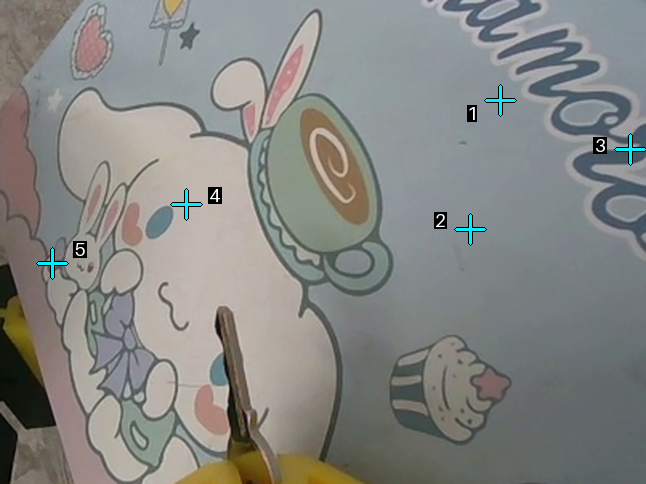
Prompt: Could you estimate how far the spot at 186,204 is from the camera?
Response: The depth is 12.0 centimetres.

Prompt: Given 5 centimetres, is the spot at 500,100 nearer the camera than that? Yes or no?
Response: No.

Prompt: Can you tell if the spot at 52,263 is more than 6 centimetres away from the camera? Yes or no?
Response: Yes.

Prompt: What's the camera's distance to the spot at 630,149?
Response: It's about 9.2 centimetres away.

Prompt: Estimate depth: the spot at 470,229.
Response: Depth: 10.2 centimetres.

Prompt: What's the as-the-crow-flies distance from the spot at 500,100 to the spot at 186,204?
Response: approx 5.9 centimetres

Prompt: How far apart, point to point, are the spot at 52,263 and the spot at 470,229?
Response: Straight line: 9.2 centimetres.

